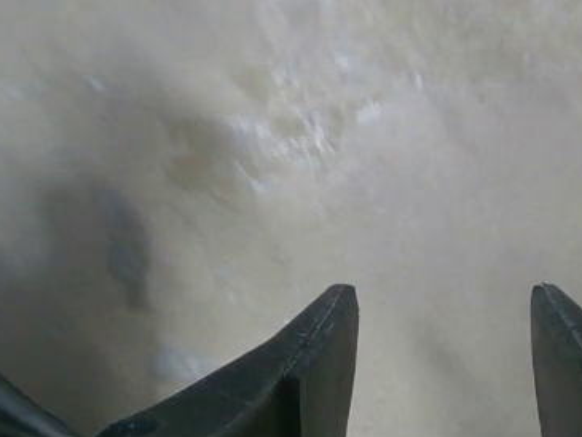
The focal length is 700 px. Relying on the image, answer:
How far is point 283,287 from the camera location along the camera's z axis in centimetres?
23.0

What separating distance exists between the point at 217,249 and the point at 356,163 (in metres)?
0.053

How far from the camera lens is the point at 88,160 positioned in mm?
251

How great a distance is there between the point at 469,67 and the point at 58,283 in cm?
15.3

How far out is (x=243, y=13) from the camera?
0.242 m

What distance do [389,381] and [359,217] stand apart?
2.10 inches

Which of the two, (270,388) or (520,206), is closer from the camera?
(270,388)

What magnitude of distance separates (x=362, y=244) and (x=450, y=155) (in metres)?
0.041

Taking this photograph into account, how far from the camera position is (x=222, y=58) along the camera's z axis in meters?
0.243

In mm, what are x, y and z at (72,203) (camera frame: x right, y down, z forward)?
(-70, -5, 251)

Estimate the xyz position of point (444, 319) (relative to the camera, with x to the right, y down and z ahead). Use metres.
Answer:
(0.048, 0.032, 0.216)

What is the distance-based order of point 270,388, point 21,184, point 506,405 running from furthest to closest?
1. point 21,184
2. point 506,405
3. point 270,388

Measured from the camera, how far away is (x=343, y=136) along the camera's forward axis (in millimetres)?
230

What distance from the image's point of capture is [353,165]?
0.748 ft

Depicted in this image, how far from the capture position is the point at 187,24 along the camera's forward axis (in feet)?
0.810

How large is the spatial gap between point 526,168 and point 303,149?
0.240ft

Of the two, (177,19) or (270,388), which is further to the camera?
(177,19)

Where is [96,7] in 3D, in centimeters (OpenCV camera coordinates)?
(-6.4, -7.2, 25.6)

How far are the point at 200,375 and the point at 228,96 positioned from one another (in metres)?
0.092

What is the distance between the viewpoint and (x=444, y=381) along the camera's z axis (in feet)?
0.703

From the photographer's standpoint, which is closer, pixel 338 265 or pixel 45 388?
pixel 338 265

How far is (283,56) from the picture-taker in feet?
0.779

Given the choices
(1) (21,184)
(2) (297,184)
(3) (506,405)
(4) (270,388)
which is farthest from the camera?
(1) (21,184)
